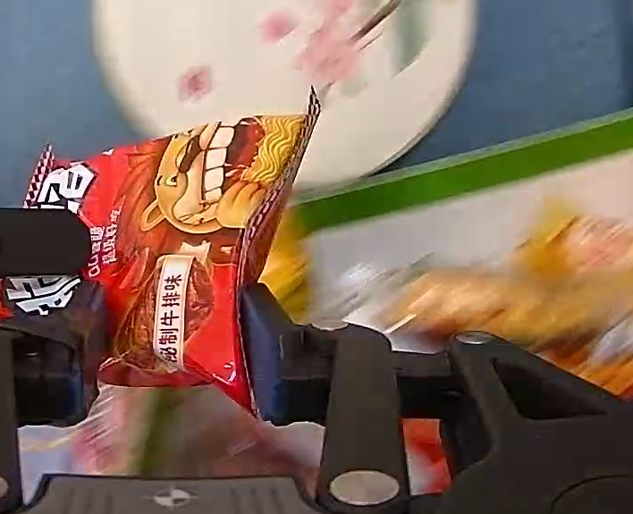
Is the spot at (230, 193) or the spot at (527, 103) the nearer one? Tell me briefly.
The spot at (230, 193) is closer.
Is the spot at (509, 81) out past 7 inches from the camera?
Yes
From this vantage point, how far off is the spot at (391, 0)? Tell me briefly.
12.6 inches or so.
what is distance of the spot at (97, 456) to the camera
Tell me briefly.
Close to 11.2 inches.
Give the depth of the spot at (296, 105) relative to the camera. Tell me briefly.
13.7 inches or so.
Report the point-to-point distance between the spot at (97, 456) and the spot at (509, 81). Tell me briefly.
Somewhere around 11.2 inches.
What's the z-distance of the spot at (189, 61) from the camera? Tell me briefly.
It's roughly 13.3 inches from the lens.
